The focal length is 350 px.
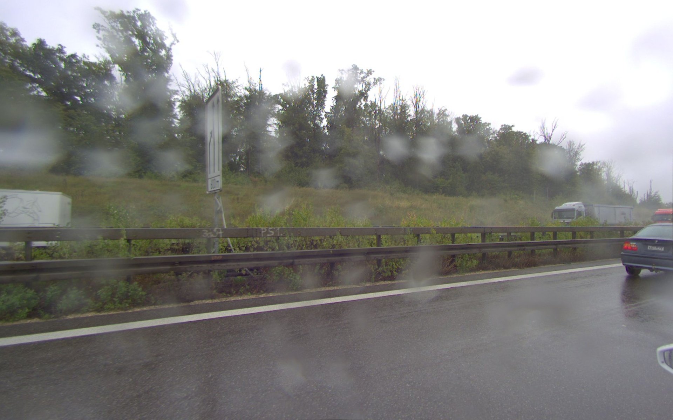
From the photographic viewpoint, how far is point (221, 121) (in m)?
7.25

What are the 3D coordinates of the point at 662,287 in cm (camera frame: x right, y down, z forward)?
(756, 169, 806)

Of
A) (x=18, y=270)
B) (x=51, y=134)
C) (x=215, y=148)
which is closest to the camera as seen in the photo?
(x=18, y=270)

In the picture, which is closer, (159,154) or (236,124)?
(236,124)

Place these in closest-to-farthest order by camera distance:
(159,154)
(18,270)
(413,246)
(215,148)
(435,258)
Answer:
(18,270) < (215,148) < (413,246) < (435,258) < (159,154)

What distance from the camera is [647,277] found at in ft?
27.2

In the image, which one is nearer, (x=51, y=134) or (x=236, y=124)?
(x=236, y=124)

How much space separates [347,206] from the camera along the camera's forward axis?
3952cm

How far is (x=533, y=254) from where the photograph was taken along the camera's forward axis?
36.5ft

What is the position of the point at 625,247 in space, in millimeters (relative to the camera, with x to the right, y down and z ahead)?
(7235, 861, 8713)

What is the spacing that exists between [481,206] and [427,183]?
56.7 ft

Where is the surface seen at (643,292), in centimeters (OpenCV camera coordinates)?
(725, 183, 823)

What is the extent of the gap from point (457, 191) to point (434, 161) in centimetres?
1094

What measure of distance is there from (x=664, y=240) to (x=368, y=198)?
35.7 metres

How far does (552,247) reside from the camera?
12.8 metres

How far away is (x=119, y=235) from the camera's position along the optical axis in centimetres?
562

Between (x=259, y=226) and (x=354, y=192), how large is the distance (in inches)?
1472

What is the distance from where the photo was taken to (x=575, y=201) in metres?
39.3

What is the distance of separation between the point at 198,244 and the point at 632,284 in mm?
10667

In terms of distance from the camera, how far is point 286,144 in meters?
75.8

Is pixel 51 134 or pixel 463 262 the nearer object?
pixel 463 262

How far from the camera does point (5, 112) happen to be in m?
37.0

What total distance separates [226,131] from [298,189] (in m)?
33.7
